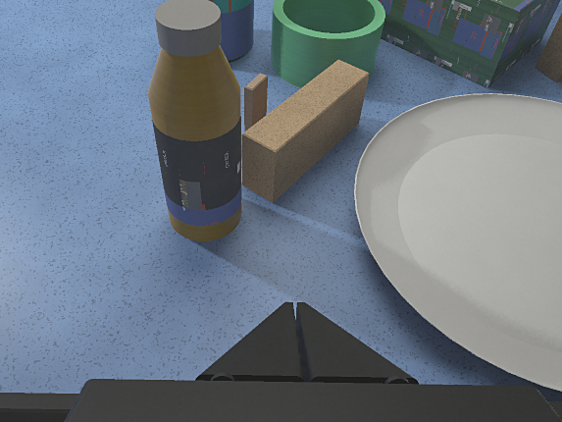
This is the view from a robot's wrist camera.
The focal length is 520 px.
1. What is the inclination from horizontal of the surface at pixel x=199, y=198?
90°
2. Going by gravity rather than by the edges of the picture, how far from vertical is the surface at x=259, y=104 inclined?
0°
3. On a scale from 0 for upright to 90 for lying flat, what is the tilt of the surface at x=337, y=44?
0°
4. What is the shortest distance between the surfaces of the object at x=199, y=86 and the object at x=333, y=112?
1.1 centimeters
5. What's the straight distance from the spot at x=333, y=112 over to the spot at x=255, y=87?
5.6 centimeters
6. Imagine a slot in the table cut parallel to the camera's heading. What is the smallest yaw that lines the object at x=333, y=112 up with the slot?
34°
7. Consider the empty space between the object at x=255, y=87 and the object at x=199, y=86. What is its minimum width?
4.7 centimeters
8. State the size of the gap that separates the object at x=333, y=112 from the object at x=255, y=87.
1.9 centimeters
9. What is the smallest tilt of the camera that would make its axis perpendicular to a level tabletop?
42°
